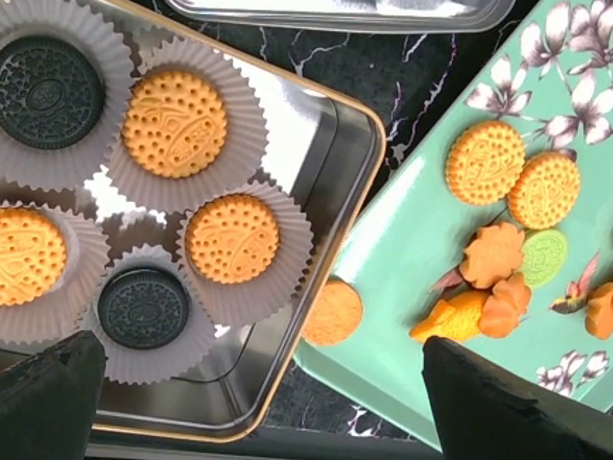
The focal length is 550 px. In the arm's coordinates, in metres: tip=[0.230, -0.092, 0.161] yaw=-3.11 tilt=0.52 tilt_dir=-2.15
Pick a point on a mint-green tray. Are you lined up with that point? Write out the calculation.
Mint-green tray: at (586, 79)
Where the gripper would land: (184, 198)
Offset right in the image ≈ 0.243 m
Offset up in the image ≈ 0.047 m
Image right, in the arm's axes = (cos(yaw), sin(yaw)) = (cos(-3.11), sin(-3.11)) = (-1.000, -0.032)
Image up, in the arm's axes = (-sin(yaw), cos(yaw)) = (0.032, -1.000)
Move = offset right × image right + offset up × image up = 0.243 × (-1.000, -0.032) + 0.047 × (0.032, -1.000) = (-0.241, -0.055) m
Goal = tip + move = (0.230, -0.092) + (-0.241, -0.055) = (-0.011, -0.147) m
Length of the move = √((-0.241)² + (-0.055)²) = 0.247 m
Lined up (within 0.02 m)? 0.247 ≥ 0.02, so no
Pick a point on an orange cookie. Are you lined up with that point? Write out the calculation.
Orange cookie: at (9, 256)
Where the gripper would land: (184, 198)
Offset right in the image ≈ -0.080 m
Offset up in the image ≈ -0.020 m
Image right, in the arm's axes = (cos(yaw), sin(yaw)) = (cos(-3.11), sin(-3.11)) = (-1.000, -0.032)
Image up, in the arm's axes = (-sin(yaw), cos(yaw)) = (0.032, -1.000)
Move = offset right × image right + offset up × image up = -0.080 × (-1.000, -0.032) + (-0.020) × (0.032, -1.000) = (0.079, 0.023) m
Goal = tip + move = (0.230, -0.092) + (0.079, 0.023) = (0.309, -0.069) m
Length of the move = √(0.079² + 0.023²) = 0.082 m
Lined up (within 0.02 m)? 0.082 ≥ 0.02, so no
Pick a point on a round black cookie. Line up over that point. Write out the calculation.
Round black cookie: at (43, 88)
Where the gripper would land: (184, 198)
Offset right in the image ≈ -0.054 m
Offset up in the image ≈ 0.051 m
Image right, in the arm's axes = (cos(yaw), sin(yaw)) = (cos(-3.11), sin(-3.11)) = (-1.000, -0.032)
Image up, in the arm's axes = (-sin(yaw), cos(yaw)) = (0.032, -1.000)
Move = offset right × image right + offset up × image up = -0.054 × (-1.000, -0.032) + 0.051 × (0.032, -1.000) = (0.056, -0.049) m
Goal = tip + move = (0.230, -0.092) + (0.056, -0.049) = (0.286, -0.141) m
Length of the move = √(0.056² + (-0.049)²) = 0.074 m
Lined up before the move (within 0.02 m)? 0.074 ≥ 0.02, so no
